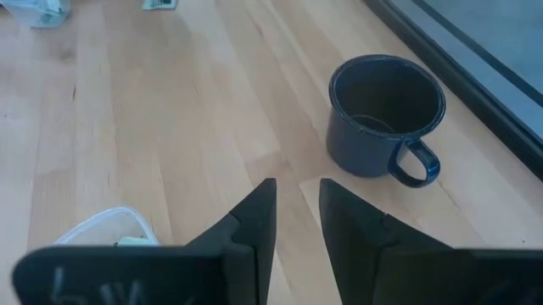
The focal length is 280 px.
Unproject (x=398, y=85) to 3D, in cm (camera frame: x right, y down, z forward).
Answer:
(13.2, -7.0, 28.7)

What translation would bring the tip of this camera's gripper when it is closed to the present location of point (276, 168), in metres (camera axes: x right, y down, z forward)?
(-0.007, -0.001, 0.206)

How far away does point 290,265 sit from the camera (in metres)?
0.261

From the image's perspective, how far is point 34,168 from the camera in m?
0.322

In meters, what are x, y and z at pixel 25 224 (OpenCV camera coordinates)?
(-0.261, 0.076, 0.288)

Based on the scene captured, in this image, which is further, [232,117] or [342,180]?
[232,117]

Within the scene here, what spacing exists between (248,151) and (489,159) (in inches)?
10.94

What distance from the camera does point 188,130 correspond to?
0.345m

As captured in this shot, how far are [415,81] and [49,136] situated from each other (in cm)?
43.5

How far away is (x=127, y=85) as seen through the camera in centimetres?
39.0

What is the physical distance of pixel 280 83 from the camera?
15.02 inches

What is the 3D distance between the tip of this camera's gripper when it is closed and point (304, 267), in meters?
0.177

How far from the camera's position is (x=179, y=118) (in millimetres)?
356

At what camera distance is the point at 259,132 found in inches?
13.39

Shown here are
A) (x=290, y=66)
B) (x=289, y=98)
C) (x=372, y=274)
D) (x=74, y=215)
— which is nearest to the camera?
(x=372, y=274)

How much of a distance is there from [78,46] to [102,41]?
0.037 metres

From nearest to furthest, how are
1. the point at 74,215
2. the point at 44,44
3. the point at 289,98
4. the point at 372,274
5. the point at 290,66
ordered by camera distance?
the point at 372,274, the point at 74,215, the point at 289,98, the point at 290,66, the point at 44,44

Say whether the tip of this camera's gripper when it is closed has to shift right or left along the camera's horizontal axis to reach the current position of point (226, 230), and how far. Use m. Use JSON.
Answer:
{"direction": "left", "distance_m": 0.022}

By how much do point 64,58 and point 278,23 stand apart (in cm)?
34.3

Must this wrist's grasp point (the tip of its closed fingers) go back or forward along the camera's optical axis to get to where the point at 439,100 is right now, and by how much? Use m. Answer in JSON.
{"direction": "forward", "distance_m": 0.135}

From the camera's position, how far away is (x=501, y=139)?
321 millimetres

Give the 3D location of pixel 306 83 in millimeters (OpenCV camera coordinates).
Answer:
(47, -96, 380)

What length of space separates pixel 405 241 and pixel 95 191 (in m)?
0.335

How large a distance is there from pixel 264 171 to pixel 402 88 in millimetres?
172

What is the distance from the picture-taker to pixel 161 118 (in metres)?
0.357

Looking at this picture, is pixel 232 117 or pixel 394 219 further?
pixel 232 117

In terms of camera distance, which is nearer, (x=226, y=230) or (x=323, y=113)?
(x=226, y=230)
